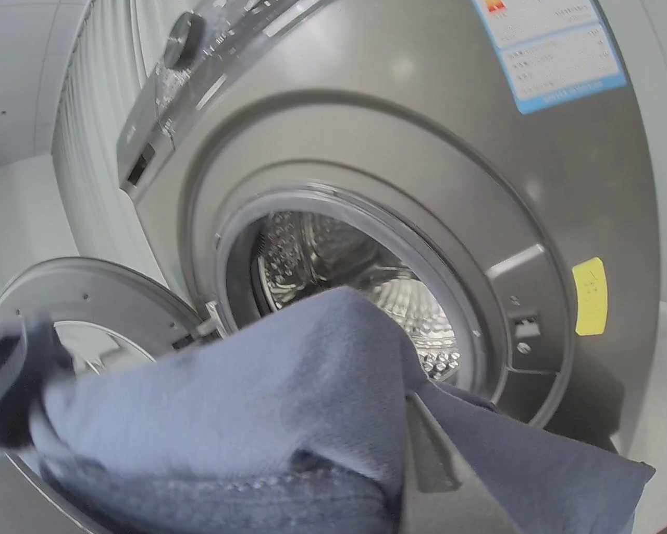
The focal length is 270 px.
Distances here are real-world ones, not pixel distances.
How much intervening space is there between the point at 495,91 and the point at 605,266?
0.12 m

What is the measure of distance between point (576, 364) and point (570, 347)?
0.02 metres

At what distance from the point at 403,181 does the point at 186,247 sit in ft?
1.01

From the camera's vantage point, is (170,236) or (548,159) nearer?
(548,159)

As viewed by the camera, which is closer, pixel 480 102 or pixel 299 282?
pixel 480 102

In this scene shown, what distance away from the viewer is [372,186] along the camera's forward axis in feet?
0.60

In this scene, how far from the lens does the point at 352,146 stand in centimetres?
17.7

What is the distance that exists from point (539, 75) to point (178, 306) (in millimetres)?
446

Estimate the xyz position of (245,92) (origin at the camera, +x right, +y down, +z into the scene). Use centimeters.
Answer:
(-7.6, -13.9, 19.2)

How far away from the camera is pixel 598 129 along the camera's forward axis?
8.9 centimetres

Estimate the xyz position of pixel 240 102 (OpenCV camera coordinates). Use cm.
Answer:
(-8.1, -13.4, 19.9)

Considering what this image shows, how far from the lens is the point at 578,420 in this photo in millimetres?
158

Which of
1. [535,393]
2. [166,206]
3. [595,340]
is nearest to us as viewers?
[595,340]

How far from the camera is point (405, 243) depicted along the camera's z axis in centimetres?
18.3

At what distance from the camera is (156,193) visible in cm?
33.3

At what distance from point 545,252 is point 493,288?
4.4 centimetres

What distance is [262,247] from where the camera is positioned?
0.36 meters

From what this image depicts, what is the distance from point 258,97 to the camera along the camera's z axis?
7.41 inches

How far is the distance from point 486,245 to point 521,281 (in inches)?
1.35

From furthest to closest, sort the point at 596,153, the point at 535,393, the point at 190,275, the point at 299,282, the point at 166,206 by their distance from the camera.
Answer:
1. the point at 299,282
2. the point at 190,275
3. the point at 166,206
4. the point at 535,393
5. the point at 596,153

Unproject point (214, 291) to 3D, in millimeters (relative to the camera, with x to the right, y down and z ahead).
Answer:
(-162, 34, 361)

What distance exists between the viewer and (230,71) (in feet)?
0.62

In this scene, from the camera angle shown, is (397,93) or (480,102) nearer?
(480,102)
